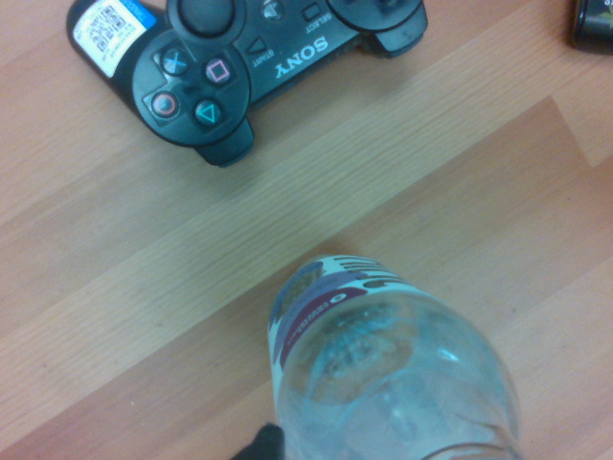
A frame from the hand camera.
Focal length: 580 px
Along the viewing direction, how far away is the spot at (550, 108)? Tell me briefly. The distance between the lens and the spot at (550, 108) is 285 mm.
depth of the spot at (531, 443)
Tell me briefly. The z-distance from the camera to the spot at (531, 443) is 292 mm.
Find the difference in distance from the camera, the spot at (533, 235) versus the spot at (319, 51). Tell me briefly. The depth of the spot at (533, 235) exceeds that of the spot at (319, 51) by 59 mm.
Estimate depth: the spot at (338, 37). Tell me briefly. Looking through the camera, the spot at (338, 37) is about 228 mm away.
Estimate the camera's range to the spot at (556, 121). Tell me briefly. The spot at (556, 121) lies at roughly 286 mm from the camera.
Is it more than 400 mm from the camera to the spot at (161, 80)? Nope.
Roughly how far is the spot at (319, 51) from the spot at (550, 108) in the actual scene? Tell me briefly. Between the spot at (319, 51) and the spot at (550, 108), the distance is 127 mm.
